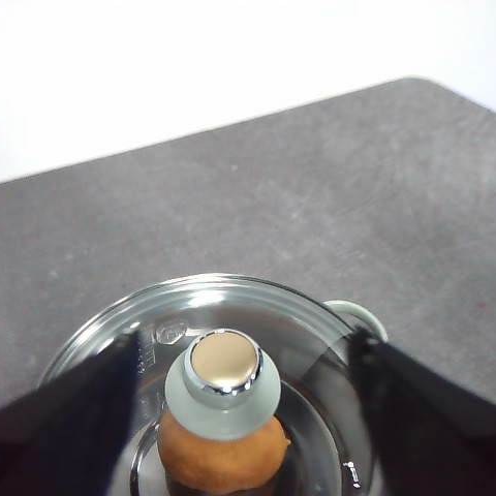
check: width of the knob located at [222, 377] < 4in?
Yes.
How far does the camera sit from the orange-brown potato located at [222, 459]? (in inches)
11.8in.
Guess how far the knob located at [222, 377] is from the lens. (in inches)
10.5in.
